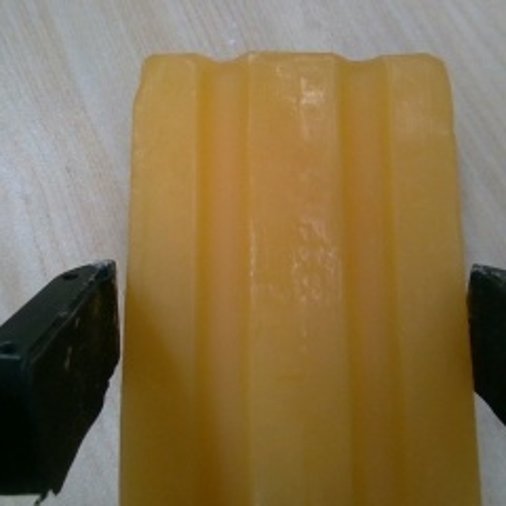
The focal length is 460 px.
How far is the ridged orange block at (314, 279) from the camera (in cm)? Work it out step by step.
Actual size ≈ 6.2 cm
Edges: (127, 279), (464, 279)
Size in pixels = 464 - 127 = 337 px
Distance from the camera = focal length * actual size / size in pixels = 460 * 6.2 / 337 = 8.5 cm
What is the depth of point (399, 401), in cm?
8.3
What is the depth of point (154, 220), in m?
0.101
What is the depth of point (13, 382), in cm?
6.1
